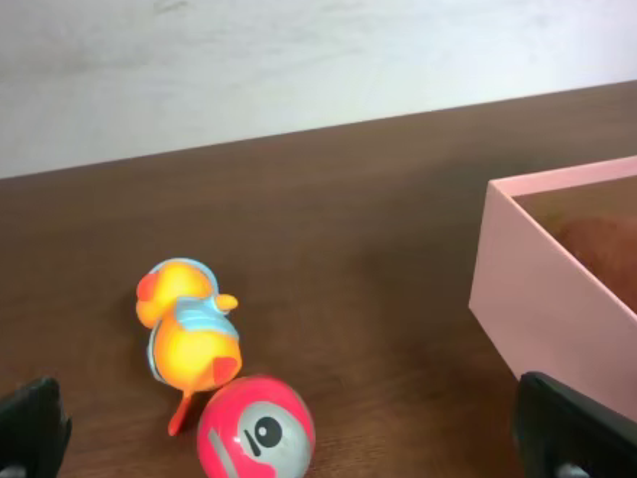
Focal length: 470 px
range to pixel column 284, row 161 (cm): 55
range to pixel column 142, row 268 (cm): 40
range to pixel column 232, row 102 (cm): 59
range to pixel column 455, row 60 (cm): 62
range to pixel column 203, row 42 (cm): 55
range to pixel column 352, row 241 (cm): 41
